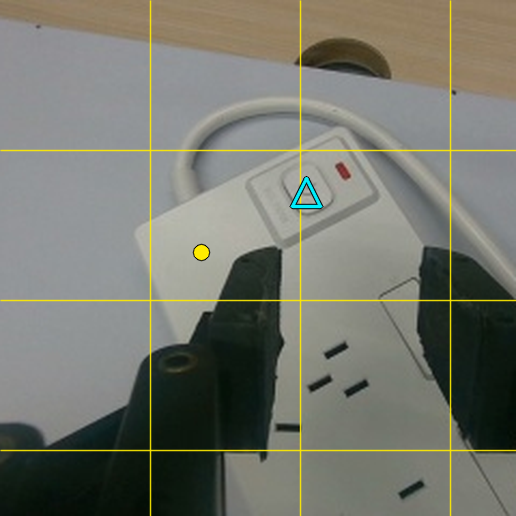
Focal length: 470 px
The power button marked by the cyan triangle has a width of 1.2 cm.
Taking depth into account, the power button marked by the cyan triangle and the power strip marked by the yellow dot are 4.1 cm apart.
